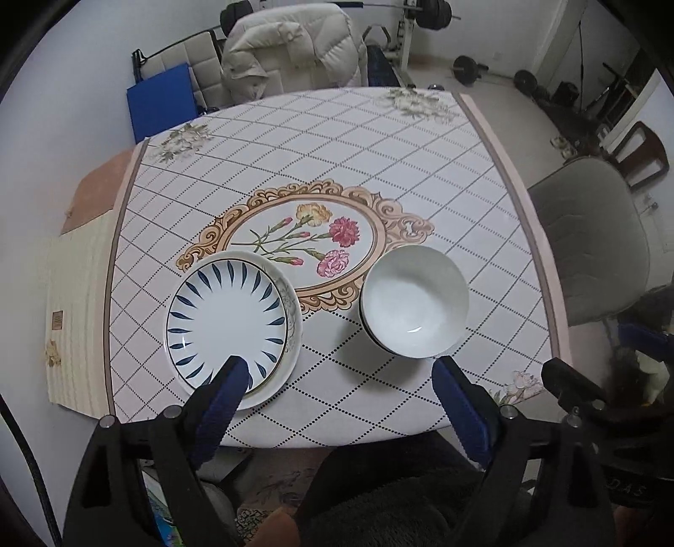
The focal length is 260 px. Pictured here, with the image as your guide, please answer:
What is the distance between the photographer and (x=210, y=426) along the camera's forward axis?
0.266 feet

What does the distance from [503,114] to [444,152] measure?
1.90 m

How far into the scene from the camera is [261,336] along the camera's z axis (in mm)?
310

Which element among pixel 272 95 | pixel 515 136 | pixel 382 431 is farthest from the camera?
pixel 515 136

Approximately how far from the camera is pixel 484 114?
140.0 centimetres

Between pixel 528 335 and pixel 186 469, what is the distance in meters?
0.44

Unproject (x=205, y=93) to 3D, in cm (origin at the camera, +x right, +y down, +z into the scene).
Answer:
(-60.8, -88.5, 81.2)

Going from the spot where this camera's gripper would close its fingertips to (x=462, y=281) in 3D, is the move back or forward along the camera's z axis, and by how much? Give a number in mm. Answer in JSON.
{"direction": "forward", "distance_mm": 118}

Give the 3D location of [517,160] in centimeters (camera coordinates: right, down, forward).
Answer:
(121.7, -85.6, 128.1)

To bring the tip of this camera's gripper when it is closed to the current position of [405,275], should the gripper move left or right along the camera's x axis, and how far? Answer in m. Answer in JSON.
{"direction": "right", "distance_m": 0.076}

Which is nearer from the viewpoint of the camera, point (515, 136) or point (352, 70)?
point (352, 70)

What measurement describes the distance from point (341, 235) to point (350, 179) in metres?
0.11

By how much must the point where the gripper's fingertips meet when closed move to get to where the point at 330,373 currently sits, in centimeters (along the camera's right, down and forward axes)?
(-1.1, 7.8, 19.1)

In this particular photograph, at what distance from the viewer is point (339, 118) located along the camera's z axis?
0.44m

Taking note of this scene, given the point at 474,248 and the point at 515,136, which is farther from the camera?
the point at 515,136

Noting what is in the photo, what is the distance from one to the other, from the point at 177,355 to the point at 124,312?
0.19 m

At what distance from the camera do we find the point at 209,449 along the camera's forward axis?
0.255ft

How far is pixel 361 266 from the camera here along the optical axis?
1.173ft

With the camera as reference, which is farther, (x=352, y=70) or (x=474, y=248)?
(x=352, y=70)

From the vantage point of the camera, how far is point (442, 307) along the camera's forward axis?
27.4cm

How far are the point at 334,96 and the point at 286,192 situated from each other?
288 mm

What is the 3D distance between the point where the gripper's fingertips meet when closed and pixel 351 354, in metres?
0.20

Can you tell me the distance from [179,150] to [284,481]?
112.7 cm

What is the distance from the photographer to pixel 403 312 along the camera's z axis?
282 millimetres

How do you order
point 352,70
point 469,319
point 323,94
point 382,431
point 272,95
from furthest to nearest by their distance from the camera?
point 272,95
point 352,70
point 323,94
point 469,319
point 382,431

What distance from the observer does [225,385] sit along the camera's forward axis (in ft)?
0.32

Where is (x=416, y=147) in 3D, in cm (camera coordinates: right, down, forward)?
(14.5, -25.9, 41.3)
